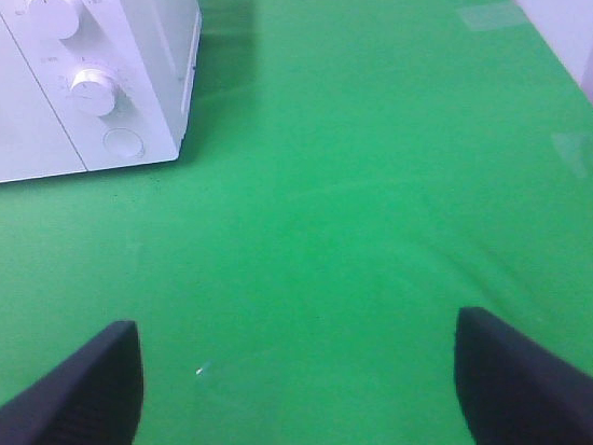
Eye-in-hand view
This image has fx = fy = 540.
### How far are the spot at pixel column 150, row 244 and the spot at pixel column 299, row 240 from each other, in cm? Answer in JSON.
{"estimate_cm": 13.2}

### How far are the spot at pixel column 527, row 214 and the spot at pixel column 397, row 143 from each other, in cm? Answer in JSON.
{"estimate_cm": 14.0}

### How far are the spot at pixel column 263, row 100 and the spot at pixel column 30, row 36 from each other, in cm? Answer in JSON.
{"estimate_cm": 24.9}

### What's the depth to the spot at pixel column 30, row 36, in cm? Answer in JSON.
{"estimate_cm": 42.0}

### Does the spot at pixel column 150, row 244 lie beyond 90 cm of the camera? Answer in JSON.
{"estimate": false}

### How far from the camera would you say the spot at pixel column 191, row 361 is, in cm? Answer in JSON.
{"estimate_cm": 39.4}

